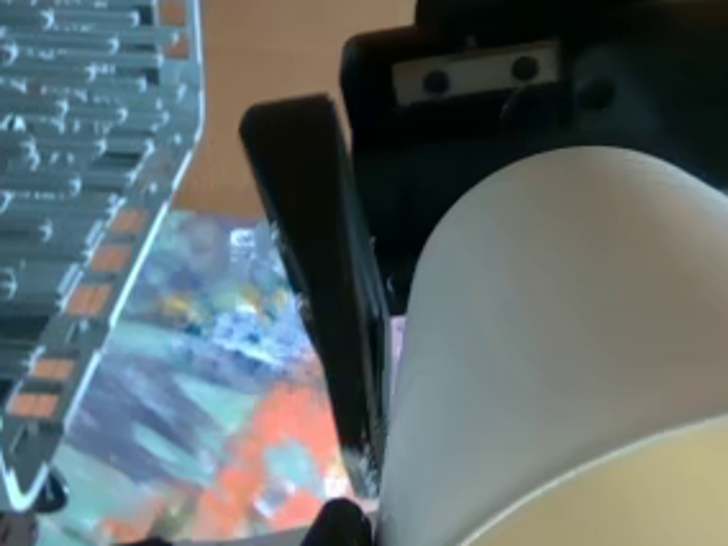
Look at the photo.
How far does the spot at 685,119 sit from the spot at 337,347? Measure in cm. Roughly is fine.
approximately 10cm
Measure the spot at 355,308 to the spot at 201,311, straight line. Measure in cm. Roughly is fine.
approximately 98cm
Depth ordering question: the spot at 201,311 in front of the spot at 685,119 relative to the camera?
no
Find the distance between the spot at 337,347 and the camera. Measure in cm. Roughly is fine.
approximately 14cm
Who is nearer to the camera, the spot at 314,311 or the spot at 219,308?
the spot at 314,311
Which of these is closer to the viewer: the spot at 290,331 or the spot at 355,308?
the spot at 355,308
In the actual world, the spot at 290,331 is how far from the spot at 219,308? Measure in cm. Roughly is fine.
approximately 10cm
